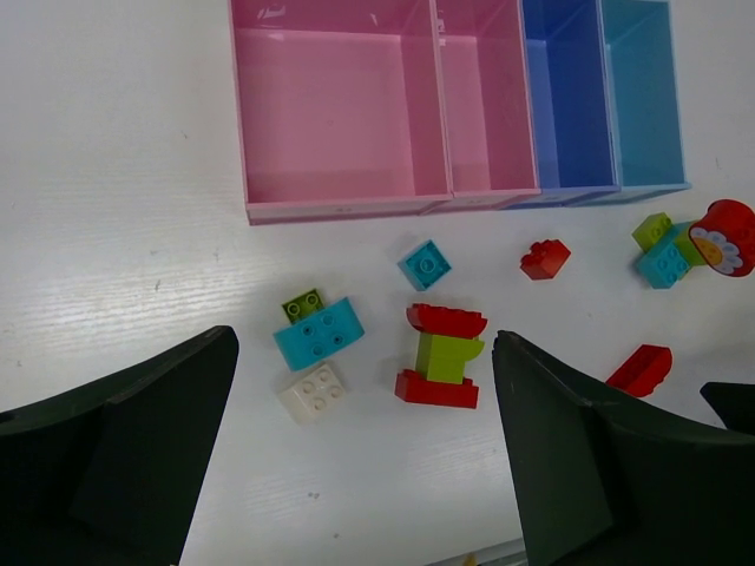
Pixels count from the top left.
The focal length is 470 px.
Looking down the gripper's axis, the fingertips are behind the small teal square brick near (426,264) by 19.0cm.
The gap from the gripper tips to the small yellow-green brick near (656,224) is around 42.2cm.
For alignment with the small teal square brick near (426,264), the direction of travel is right.
